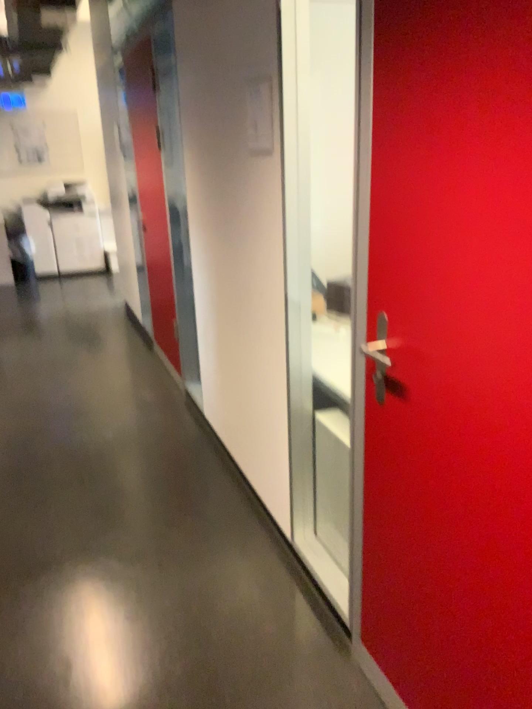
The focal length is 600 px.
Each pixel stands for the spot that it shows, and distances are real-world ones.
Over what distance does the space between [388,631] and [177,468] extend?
170cm

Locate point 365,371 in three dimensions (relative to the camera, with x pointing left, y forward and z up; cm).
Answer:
(-26, 151, -6)

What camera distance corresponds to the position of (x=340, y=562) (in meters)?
1.98

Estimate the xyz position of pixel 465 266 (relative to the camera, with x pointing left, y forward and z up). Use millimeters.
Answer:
(-367, 1090, 148)

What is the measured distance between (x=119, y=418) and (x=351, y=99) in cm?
274

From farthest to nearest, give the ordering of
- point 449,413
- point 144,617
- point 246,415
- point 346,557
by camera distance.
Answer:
1. point 246,415
2. point 144,617
3. point 346,557
4. point 449,413

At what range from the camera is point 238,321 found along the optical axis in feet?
8.14

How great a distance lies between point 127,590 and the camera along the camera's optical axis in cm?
223

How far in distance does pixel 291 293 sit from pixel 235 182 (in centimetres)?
58

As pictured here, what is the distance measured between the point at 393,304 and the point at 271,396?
2.96 feet

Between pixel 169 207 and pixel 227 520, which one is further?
pixel 169 207

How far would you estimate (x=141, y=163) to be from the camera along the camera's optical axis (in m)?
3.84

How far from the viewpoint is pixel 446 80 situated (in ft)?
3.49

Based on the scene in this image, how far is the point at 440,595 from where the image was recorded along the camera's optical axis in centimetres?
133

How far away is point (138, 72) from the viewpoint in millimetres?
3625

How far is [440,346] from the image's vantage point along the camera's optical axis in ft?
3.94

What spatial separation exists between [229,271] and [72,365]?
2.70m

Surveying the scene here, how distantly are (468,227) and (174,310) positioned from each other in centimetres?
321

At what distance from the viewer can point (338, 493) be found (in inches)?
79.2

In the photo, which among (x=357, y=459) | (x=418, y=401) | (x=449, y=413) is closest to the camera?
(x=449, y=413)

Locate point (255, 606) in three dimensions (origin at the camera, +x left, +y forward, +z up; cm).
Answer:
(4, 212, -93)

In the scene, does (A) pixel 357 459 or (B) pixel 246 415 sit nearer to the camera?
(A) pixel 357 459

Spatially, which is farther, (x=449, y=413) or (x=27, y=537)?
(x=27, y=537)
